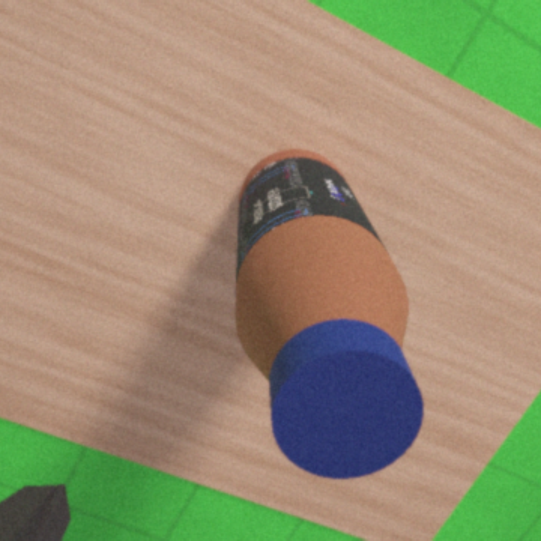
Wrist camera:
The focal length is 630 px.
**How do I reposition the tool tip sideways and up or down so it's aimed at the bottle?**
left: 0.1 cm, then up: 3.2 cm

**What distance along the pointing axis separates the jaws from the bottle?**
1.6 cm

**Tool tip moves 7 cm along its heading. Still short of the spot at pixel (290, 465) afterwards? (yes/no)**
yes

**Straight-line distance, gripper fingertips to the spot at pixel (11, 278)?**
18.5 cm

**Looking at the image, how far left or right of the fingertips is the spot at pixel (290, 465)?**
left: 0.6 cm

